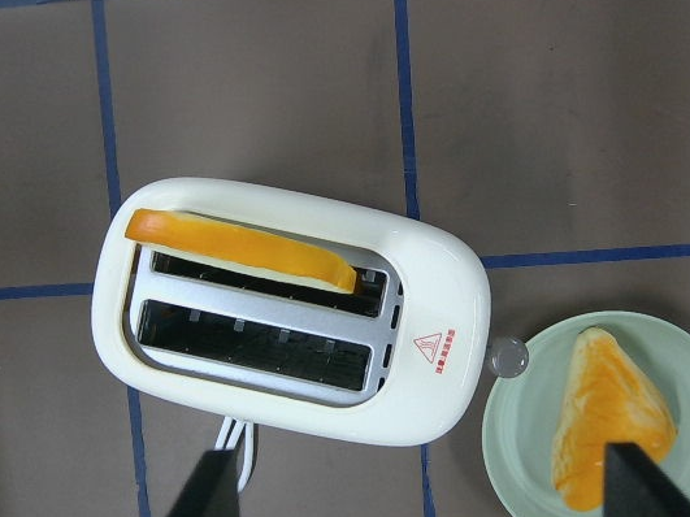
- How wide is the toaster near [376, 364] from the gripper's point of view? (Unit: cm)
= 13
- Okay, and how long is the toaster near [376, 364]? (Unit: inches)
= 9
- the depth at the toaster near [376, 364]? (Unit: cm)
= 33
